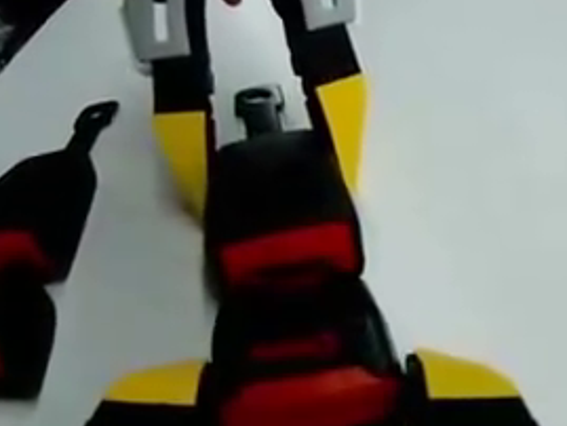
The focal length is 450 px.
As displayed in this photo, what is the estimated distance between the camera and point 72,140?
0.803ft

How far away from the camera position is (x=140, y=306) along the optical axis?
0.162 meters

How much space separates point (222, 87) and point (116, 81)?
0.316ft

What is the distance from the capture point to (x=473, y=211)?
0.175m

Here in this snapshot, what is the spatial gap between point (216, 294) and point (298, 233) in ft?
0.152

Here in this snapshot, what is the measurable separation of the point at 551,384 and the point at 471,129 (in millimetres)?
142

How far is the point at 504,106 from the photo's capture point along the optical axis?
22.7 cm

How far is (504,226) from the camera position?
16.6cm

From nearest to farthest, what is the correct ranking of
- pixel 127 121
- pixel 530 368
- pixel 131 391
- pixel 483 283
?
pixel 131 391 → pixel 530 368 → pixel 483 283 → pixel 127 121

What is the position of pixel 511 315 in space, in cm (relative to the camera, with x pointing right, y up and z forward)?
(7.8, -3.7, 13.7)

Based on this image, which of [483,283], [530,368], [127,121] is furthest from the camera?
[127,121]

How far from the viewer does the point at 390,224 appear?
17.7cm

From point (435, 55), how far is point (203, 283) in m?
0.223

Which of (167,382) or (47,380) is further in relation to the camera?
(47,380)

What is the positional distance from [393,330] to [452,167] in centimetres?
9.1

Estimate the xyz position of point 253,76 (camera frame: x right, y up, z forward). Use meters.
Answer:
(-0.020, 0.090, 0.287)

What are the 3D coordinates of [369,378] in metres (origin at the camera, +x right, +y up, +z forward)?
(0.021, -0.042, 0.104)

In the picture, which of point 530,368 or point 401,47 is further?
point 401,47

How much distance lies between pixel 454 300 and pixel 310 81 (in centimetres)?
9.9

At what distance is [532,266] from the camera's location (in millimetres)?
149

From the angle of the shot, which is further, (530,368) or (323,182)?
(323,182)

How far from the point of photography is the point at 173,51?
162 millimetres

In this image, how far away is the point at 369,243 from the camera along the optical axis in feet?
0.562
